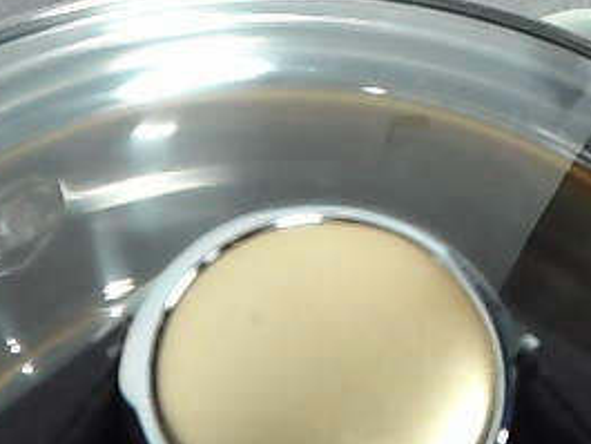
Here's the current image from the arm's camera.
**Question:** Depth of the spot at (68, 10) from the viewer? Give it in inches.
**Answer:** 8.9 inches.

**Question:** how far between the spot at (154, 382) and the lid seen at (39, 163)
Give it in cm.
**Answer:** 11.1 centimetres.

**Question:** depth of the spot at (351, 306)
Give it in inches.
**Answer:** 4.8 inches.

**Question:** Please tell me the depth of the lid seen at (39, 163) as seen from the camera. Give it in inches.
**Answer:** 8.6 inches.

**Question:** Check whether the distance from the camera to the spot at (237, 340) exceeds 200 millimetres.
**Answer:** Nope.

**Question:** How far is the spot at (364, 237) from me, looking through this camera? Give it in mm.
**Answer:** 129 millimetres.

